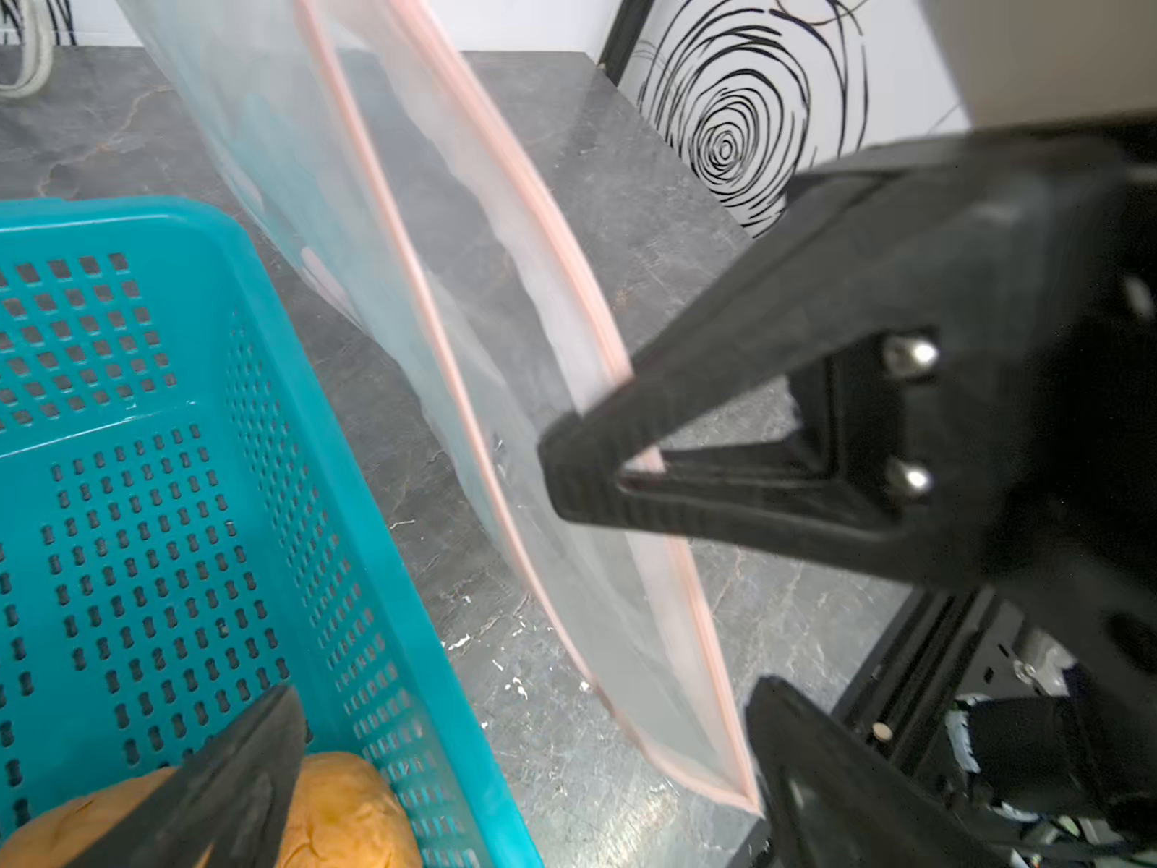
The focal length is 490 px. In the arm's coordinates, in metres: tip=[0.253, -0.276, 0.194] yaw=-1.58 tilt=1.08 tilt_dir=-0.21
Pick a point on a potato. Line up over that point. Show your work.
Potato: at (348, 811)
Going straight down, the gripper lands at: (430, 737)
Offset right in the image ~ -0.020 m
Offset up in the image ~ -0.020 m
Image right, in the arm's axes = (cos(yaw), sin(yaw)) = (cos(-1.58), sin(-1.58)) = (-0.009, -1.000)
Image up, in the arm's axes = (-sin(yaw), cos(yaw)) = (1.000, -0.009)
Move = offset right * image right + offset up * image up = -0.020 * (-0.009, -1.000) + (-0.020) * (1.000, -0.009) = (-0.020, 0.020) m
Goal = tip + move = (0.253, -0.276) + (-0.020, 0.020) = (0.233, -0.256) m
Length of the move = sqrt((-0.020)**2 + 0.020**2) = 0.028 m
Lined up already (within 0.02 m)? 0.028 >= 0.02, so no
